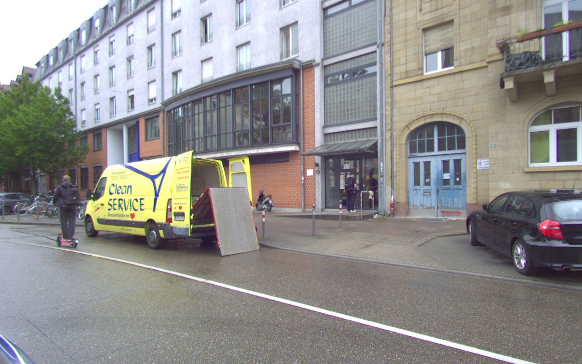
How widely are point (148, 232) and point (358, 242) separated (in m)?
5.76

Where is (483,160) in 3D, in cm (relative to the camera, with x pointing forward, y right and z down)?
(1223, 680, -75)

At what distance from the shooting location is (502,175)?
11494mm

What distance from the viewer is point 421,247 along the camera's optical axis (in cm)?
863

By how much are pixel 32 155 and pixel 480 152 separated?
3547 centimetres

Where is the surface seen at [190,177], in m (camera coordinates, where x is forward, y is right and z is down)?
(8.45, -2.40, -0.09)

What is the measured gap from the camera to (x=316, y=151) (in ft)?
56.6

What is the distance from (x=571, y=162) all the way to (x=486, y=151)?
2439mm

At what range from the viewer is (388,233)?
10.6 m

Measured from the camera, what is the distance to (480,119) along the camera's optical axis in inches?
484

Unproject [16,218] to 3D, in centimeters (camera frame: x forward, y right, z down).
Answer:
(2158, -1654, 212)

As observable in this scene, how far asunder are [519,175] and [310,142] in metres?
9.12

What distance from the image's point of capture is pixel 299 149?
1784cm

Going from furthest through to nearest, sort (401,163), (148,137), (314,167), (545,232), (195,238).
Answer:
(148,137)
(314,167)
(401,163)
(195,238)
(545,232)

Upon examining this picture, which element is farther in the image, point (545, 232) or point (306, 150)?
point (306, 150)

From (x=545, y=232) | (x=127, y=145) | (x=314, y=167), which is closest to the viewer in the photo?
(x=545, y=232)

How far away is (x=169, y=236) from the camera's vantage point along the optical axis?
9.03m

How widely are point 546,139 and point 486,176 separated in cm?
205

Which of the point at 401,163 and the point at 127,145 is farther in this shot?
the point at 127,145

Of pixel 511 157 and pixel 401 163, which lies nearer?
pixel 511 157

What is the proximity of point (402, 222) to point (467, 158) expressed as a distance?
3253 millimetres

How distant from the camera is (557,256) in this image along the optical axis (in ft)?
17.5

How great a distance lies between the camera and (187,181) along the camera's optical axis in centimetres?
843
